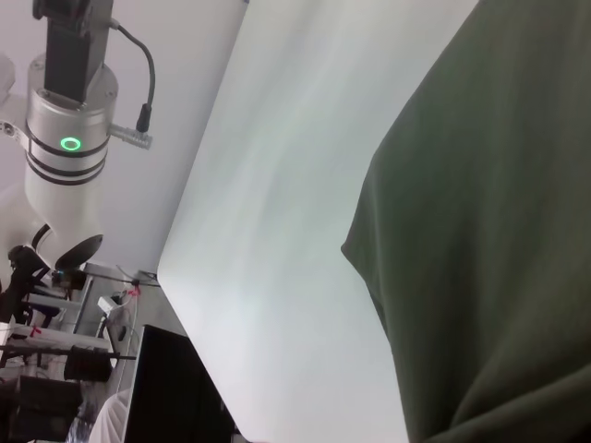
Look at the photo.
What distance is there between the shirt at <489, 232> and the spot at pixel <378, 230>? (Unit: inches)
About 3.5 inches
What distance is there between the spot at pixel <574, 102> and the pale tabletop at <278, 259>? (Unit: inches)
About 11.1 inches
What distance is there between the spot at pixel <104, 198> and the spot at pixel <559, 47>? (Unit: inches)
About 24.5 inches
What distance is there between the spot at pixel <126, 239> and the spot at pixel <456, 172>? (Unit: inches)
About 22.7 inches
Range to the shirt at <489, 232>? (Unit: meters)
About 0.280 meters
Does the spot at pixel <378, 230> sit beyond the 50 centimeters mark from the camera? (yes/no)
No
